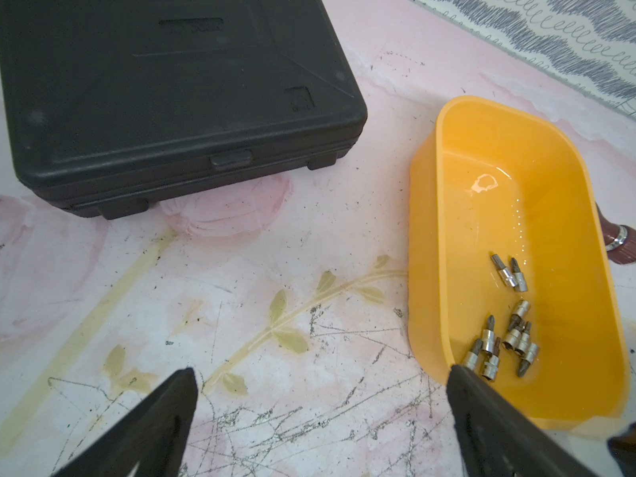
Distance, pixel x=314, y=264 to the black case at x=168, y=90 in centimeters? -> My estimate is 15.8 cm.
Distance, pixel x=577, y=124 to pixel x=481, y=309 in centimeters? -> My estimate is 32.7 cm.
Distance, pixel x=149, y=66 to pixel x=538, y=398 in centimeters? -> My estimate is 38.0 cm.
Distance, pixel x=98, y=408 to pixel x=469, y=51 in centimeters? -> My estimate is 52.4 cm.
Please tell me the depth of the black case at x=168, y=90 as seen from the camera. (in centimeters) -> Approximately 17.4 cm.
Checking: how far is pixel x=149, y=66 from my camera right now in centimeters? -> Its depth is about 17.5 cm.
